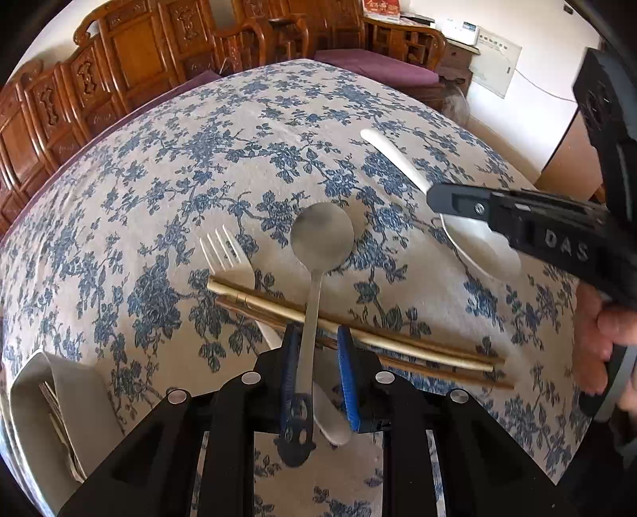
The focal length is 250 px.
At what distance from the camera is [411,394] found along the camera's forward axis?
6.7cm

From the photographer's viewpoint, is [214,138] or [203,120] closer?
[214,138]

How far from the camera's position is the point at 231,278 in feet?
0.511

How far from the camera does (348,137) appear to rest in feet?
0.780

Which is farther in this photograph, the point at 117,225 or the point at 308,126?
the point at 308,126

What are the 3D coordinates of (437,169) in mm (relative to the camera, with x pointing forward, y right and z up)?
(217, 123, 105)

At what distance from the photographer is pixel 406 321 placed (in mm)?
144

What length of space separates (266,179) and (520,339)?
248 mm

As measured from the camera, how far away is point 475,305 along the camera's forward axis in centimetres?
14.8

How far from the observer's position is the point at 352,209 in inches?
7.33

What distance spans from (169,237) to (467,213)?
21.7 cm

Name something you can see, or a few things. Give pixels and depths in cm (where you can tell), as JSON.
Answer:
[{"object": "table", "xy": [199, 167], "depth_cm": 21.4}, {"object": "white plastic fork", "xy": [227, 251], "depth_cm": 16.8}, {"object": "metal spoon", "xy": [321, 247], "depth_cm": 16.4}, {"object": "grey utensil holder", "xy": [36, 398]}]

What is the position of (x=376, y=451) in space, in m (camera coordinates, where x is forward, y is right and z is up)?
(0.107, 0.033, -0.102)

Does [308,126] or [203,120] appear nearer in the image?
[308,126]

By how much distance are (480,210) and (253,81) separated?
453 mm

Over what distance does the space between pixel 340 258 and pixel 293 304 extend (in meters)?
0.045

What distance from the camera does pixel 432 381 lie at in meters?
0.126

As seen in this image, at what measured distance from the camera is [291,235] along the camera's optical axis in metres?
0.168
